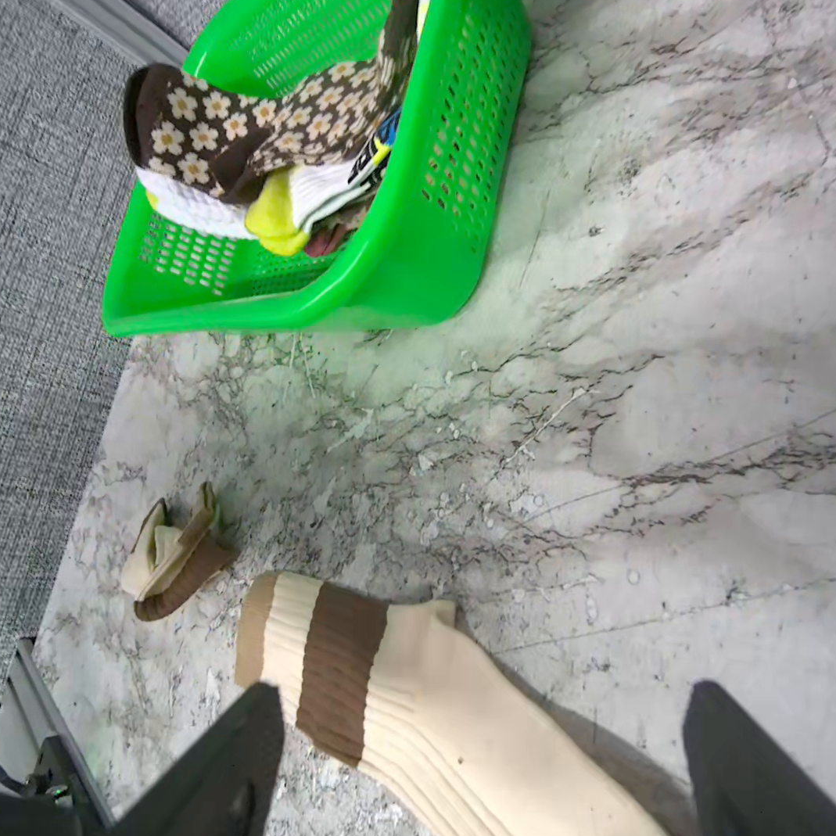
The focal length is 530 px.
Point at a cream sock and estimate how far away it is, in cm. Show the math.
Position in the image: (400, 697)
Edges: (413, 811), (519, 691)
Size in the image = sqrt((519 - 413)**2 + (811 - 691)**2) = 160 px
Actual size ~ 7.6 cm
Depth = focal length * actual size / size in the image = 530 * 7.6 / 160 = 25.2 cm
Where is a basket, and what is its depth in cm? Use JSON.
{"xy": [186, 281], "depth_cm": 47.6}
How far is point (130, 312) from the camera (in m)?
0.431
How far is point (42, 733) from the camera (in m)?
0.547
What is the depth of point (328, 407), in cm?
37.6
